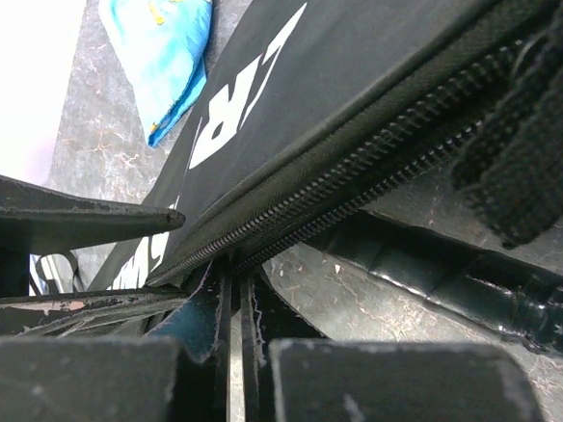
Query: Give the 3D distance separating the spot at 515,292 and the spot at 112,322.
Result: About 5.0 inches apart.
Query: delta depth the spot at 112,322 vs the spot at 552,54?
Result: By about 3.0 inches.
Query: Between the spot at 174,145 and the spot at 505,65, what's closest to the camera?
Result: The spot at 505,65 is closer to the camera.
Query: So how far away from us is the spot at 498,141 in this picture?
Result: Close to 2.7 inches.
